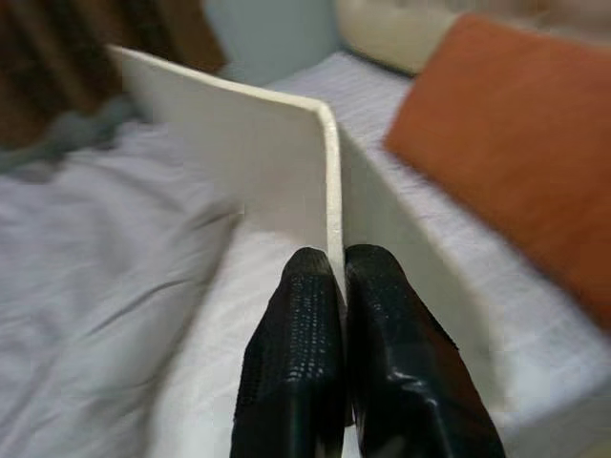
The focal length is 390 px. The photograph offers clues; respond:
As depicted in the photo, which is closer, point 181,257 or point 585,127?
point 585,127

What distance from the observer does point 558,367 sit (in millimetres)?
364

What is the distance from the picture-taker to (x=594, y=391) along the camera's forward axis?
37.0 cm

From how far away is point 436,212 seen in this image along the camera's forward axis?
0.530m

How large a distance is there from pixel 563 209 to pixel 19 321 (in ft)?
2.355

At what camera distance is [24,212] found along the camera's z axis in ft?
2.710

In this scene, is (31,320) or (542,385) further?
(31,320)

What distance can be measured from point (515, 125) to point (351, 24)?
65.5cm

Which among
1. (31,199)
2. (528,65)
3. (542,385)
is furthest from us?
(31,199)

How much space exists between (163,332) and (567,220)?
44.4cm

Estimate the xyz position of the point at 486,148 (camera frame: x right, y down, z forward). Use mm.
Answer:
(210, -94, 453)

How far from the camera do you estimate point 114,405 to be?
1.215 feet

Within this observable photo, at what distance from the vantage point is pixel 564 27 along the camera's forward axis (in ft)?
1.535

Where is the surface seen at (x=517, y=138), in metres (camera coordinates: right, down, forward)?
(0.229, -0.098, 0.420)

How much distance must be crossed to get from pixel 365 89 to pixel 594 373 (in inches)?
27.31

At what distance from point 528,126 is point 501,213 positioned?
9.7 cm

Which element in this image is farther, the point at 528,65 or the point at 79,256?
the point at 79,256

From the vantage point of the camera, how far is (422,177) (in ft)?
1.937

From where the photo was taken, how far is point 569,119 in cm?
38.0

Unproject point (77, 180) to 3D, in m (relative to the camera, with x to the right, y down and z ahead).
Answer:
(-0.515, -0.105, 0.859)

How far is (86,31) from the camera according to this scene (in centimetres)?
83.9

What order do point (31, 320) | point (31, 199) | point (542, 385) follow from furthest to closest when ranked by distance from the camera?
point (31, 199) > point (31, 320) > point (542, 385)

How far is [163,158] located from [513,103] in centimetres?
67.0
